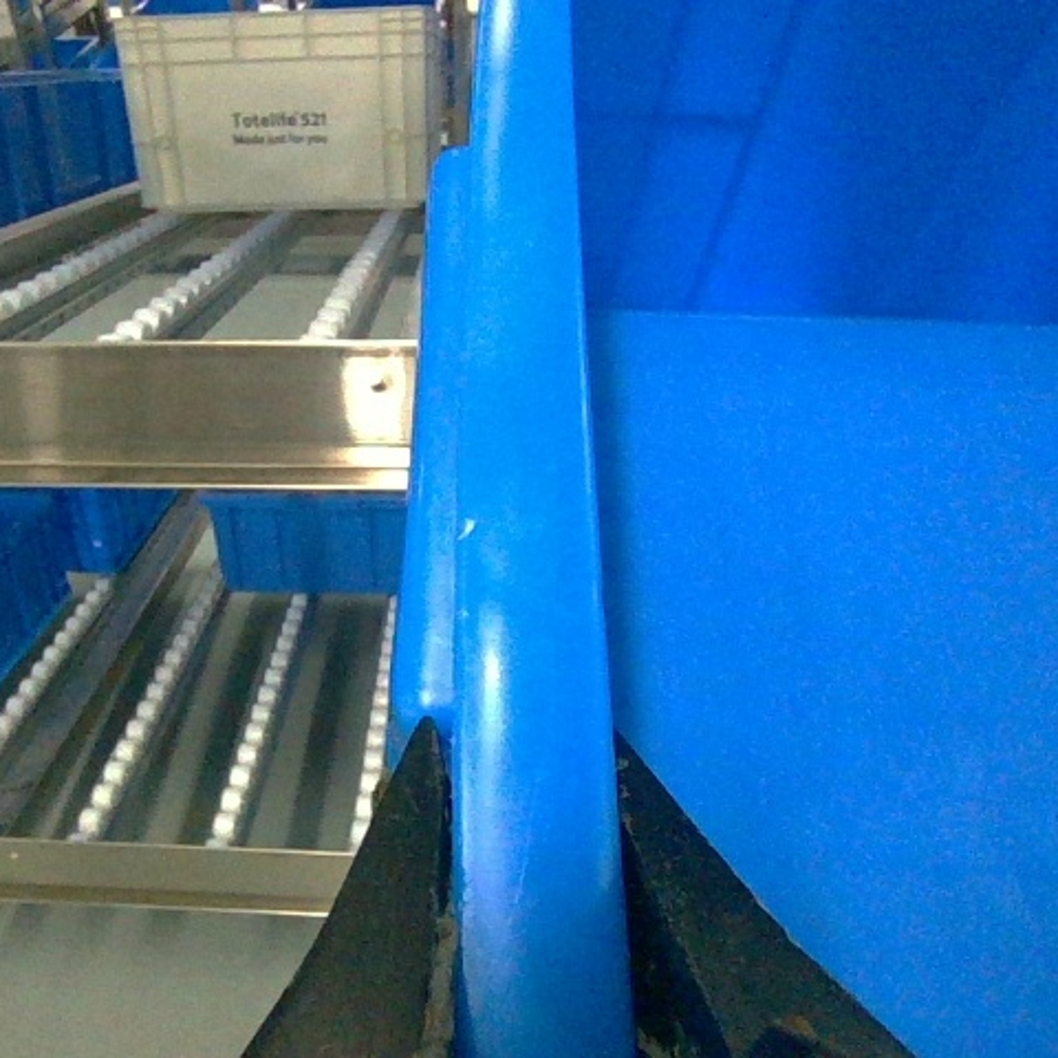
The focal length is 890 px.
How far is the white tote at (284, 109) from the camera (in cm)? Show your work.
Actual size ≈ 40.6 cm
Edge pixels: (129, 111), (442, 108)
Size in the image = √((442 − 129)² + (111 − 108)²) = 313 px
Distance = focal length × actual size ÷ size in the image = 890 × 40.6 ÷ 313 = 115.4 cm
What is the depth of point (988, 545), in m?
0.271
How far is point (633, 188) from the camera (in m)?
0.259
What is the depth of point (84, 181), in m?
1.246
